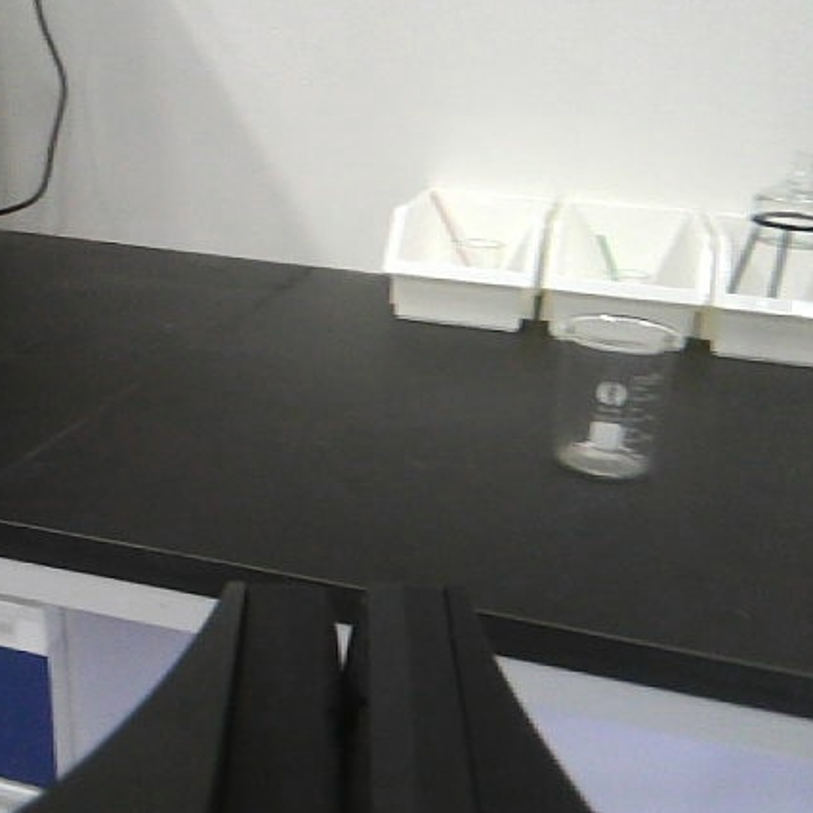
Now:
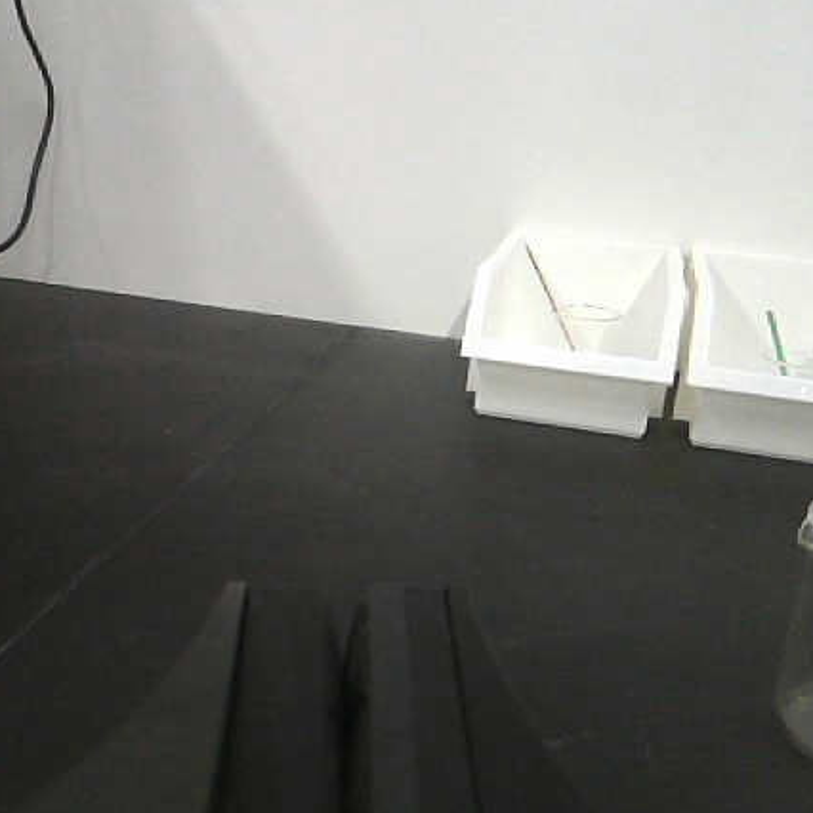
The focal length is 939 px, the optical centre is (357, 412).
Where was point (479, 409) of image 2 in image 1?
[398, 315]
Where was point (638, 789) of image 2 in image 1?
[461, 480]
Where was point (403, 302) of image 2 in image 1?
[346, 246]
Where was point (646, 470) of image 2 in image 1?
[513, 349]
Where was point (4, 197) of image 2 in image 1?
[27, 163]
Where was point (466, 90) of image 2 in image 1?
[391, 77]
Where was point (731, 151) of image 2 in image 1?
[590, 124]
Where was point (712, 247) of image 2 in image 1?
[577, 198]
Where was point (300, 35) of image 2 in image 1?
[262, 34]
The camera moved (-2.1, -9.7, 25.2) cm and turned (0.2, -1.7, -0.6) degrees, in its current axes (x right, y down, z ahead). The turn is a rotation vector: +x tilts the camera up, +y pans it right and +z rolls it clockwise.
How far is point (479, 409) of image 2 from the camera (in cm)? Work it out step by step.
In image 1: (398, 315)
Lens distortion: small
With the camera's turn undone = (398, 315) rotated by (-0.2, 1.7, 0.6) degrees = (427, 319)
Disparity in y = 319 - 409 = -90 px
Pixels from centre = 319 - 412 = -93 px
Depth = (focal length * move down - pixels from centre * move ahead) / disparity = (939 * (-9.7) - (-93) * 25.2) / (-90) = (-9108.3 - (-2343.6)) / (-90) = -6764.7 / (-90) = 75.2 cm
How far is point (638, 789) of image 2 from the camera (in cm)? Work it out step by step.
In image 1: (461, 480)
Lens distortion: small
With the camera's turn undone = (461, 480) rotated by (-0.2, 1.7, 0.6) degrees = (489, 485)
Disparity in y = 485 - 789 = -304 px
Pixels from centre = 485 - 412 = 73 px
Depth = (focal length * move down - pixels from centre * move ahead) / disparity = (939 * (-9.7) - 73 * 25.2) / (-304) = (-9108.3 - 1839.6) / (-304) = -10947.9 / (-304) = 36.0 cm
